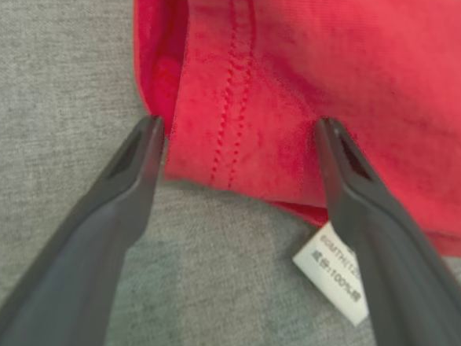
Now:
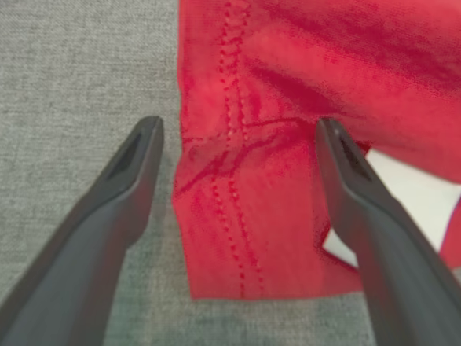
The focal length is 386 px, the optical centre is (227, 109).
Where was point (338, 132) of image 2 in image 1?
on the gripper
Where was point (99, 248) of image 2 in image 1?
on the gripper
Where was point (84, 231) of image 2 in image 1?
on the gripper
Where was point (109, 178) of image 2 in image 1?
on the gripper
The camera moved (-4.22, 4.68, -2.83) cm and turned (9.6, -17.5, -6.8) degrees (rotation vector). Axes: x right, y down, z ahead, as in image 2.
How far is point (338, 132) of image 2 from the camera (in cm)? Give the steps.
Same point in image 1: it moves with the camera, so can't triangulate
Estimated depth ≈ 9.6 cm
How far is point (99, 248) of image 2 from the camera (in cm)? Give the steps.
Same point in image 1: it moves with the camera, so can't triangulate
Estimated depth ≈ 6.9 cm
